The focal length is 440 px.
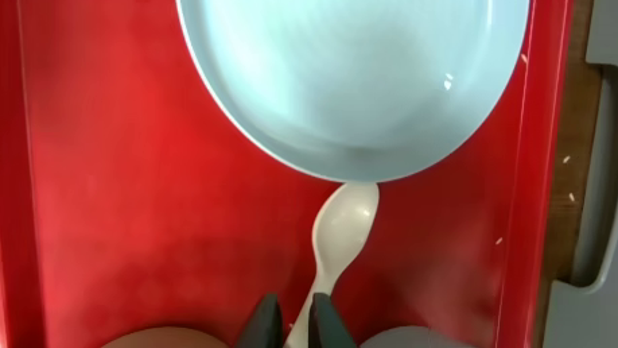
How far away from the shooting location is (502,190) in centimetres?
28.1

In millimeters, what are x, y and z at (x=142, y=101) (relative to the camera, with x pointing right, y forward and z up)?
(-75, 194, 32)

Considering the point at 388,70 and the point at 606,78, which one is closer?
the point at 388,70

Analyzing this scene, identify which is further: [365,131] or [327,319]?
[365,131]

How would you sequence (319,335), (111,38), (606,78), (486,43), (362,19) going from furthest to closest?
1. (606,78)
2. (486,43)
3. (362,19)
4. (111,38)
5. (319,335)

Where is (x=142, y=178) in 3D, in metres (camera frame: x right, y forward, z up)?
(-0.077, 0.200, -0.002)

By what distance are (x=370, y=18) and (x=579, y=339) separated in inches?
10.08

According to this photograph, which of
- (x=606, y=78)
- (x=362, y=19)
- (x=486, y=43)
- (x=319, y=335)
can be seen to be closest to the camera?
(x=319, y=335)

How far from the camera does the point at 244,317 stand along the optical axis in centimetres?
23.2

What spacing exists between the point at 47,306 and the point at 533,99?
28.9 centimetres

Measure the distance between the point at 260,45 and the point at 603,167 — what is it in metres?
0.24

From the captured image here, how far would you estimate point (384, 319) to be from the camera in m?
0.27

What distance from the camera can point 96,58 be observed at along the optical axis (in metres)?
0.18

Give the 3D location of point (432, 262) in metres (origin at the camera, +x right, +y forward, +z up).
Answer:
(0.076, 0.270, -0.054)

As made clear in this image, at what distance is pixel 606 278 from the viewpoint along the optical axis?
0.28 meters

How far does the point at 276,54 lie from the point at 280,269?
111 mm

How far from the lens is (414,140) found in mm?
239

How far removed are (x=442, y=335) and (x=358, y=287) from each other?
57mm

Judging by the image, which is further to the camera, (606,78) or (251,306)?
(606,78)

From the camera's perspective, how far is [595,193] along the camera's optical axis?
0.991ft

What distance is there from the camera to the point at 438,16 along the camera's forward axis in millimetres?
237

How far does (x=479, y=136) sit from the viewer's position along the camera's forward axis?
0.872ft

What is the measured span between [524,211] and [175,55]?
23.1cm
